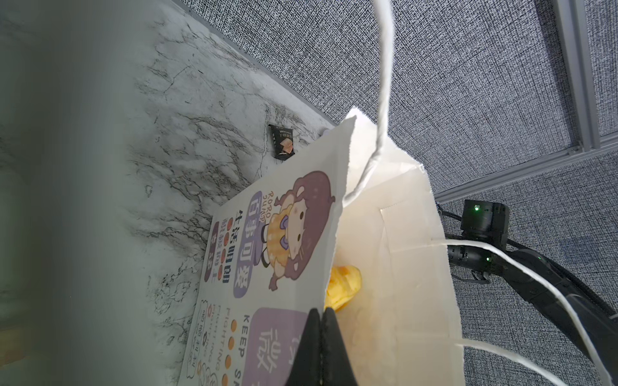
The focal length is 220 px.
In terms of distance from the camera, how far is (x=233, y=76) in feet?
1.413

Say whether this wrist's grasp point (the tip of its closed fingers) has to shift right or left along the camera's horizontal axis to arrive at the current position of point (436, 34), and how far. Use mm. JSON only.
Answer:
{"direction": "right", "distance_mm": 253}

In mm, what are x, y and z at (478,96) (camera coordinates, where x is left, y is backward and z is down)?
(-415, -551, -238)

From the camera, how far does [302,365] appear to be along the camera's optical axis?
0.213 ft

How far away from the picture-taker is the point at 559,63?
462 mm

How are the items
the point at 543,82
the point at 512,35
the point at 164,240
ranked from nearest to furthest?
the point at 164,240 < the point at 512,35 < the point at 543,82

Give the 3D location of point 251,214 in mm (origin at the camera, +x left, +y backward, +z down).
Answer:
(55, -185, 15)

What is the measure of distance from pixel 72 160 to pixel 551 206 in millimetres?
1088

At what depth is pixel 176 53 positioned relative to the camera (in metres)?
0.364

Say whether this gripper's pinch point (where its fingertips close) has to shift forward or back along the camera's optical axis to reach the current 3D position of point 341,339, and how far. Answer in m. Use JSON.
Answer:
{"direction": "back", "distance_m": 0.019}

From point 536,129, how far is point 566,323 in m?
0.529

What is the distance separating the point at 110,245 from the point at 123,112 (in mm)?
166

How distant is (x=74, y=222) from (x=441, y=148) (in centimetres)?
84.3

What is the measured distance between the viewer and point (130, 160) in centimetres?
27.9

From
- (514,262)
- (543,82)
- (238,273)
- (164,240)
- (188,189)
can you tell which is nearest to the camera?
(238,273)

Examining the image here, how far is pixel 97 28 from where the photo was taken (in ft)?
0.980

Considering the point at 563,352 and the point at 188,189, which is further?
the point at 563,352

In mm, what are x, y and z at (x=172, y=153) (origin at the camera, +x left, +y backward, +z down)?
(210, -315, -58)

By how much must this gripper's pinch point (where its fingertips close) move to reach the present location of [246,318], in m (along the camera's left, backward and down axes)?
(0.046, -0.051, 0.026)

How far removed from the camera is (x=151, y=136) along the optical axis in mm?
303

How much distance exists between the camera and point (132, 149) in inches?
11.19

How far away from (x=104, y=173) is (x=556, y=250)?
1.042 metres

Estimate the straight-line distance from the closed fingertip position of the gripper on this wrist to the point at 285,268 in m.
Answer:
0.034

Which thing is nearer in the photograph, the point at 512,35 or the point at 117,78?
the point at 117,78

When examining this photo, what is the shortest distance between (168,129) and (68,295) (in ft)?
0.705

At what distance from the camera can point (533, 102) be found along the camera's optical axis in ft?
1.782

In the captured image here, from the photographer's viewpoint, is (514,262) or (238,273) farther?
(514,262)
